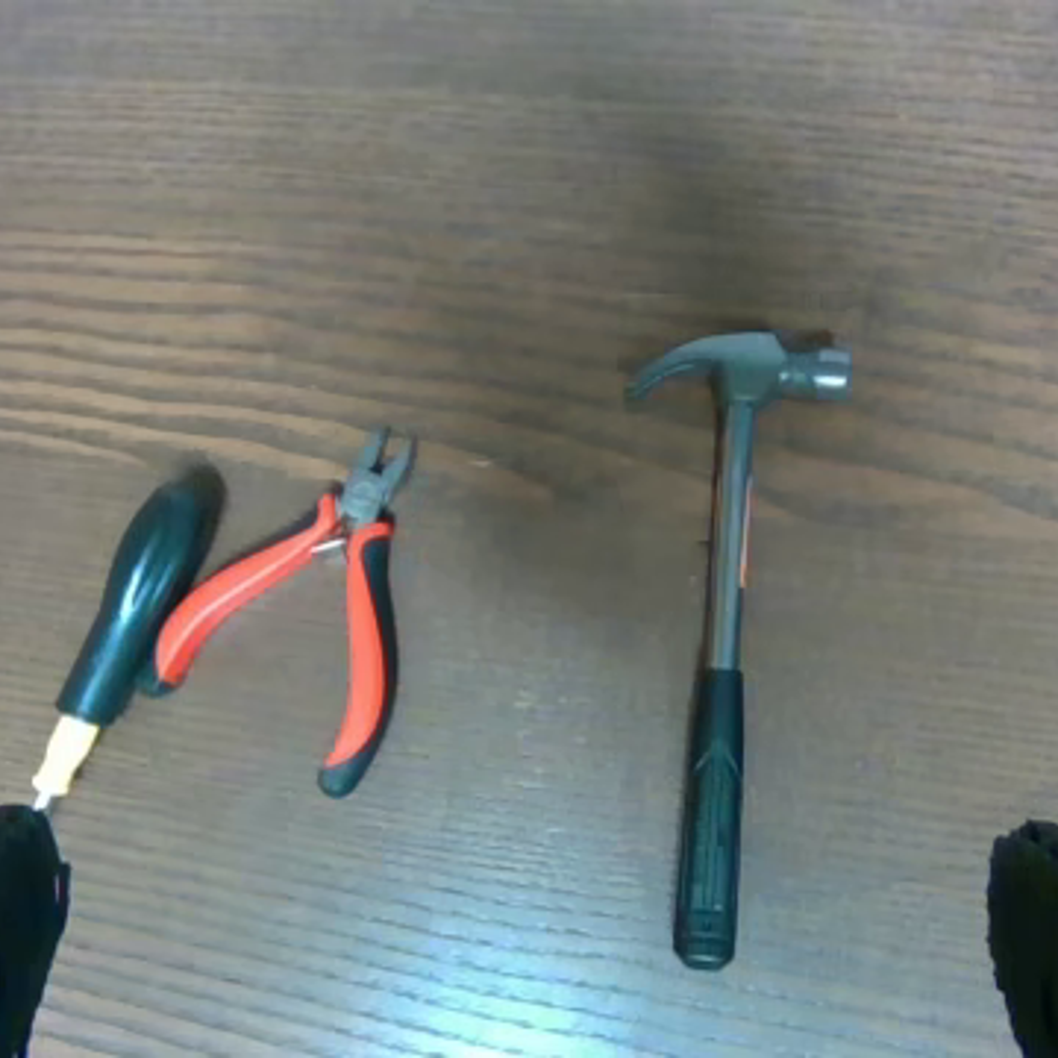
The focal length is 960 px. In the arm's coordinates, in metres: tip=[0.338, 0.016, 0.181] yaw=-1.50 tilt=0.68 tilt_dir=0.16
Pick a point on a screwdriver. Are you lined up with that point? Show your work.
Screwdriver: at (174, 524)
Spot straight below the gripper: (574, 788)
Error right in the picture ≈ -0.120 m
Error up in the picture ≈ 0.078 m
Picture right, in the arm's axes = (cos(yaw), sin(yaw)) = (cos(-1.50), sin(-1.50)) = (0.071, -0.997)
Picture up, in the arm's axes = (-sin(yaw), cos(yaw)) = (0.997, 0.071)
Move = error right × picture right + error up × picture up = -0.120 × (0.071, -0.997) + 0.078 × (0.997, 0.071) = (0.069, 0.125) m
Goal = tip + move = (0.338, 0.016) + (0.069, 0.125) = (0.407, 0.141) m
Length of the move = √(0.069² + 0.125²) = 0.143 m
Lined up (within 0.02 m)? 0.143 ≥ 0.02, so no
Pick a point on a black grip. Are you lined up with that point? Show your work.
Black grip: at (715, 747)
Spot straight below the gripper: (574, 788)
Error right in the picture ≈ 0.040 m
Error up in the picture ≈ 0.012 m
Picture right, in the arm's axes = (cos(yaw), sin(yaw)) = (cos(-1.50), sin(-1.50)) = (0.071, -0.997)
Picture up, in the arm's axes = (-sin(yaw), cos(yaw)) = (0.997, 0.071)
Move = error right × picture right + error up × picture up = 0.040 × (0.071, -0.997) + 0.012 × (0.997, 0.071) = (0.015, -0.039) m
Goal = tip + move = (0.338, 0.016) + (0.015, -0.039) = (0.353, -0.023) m
Length of the move = √(0.015² + (-0.039)²) = 0.042 m
Lined up (within 0.02 m)? 0.042 ≥ 0.02, so no
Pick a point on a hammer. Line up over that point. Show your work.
Hammer: at (762, 371)
Spot straight below the gripper: (574, 788)
Error right in the picture ≈ 0.058 m
Error up in the picture ≈ 0.123 m
Picture right, in the arm's axes = (cos(yaw), sin(yaw)) = (cos(-1.50), sin(-1.50)) = (0.071, -0.997)
Picture up, in the arm's axes = (-sin(yaw), cos(yaw)) = (0.997, 0.071)
Move = error right × picture right + error up × picture up = 0.058 × (0.071, -0.997) + 0.123 × (0.997, 0.071) = (0.127, -0.049) m
Goal = tip + move = (0.338, 0.016) + (0.127, -0.049) = (0.465, -0.033) m
Length of the move = √(0.127² + (-0.049)²) = 0.136 m
Lined up before the move (within 0.02 m)? 0.136 ≥ 0.02, so no
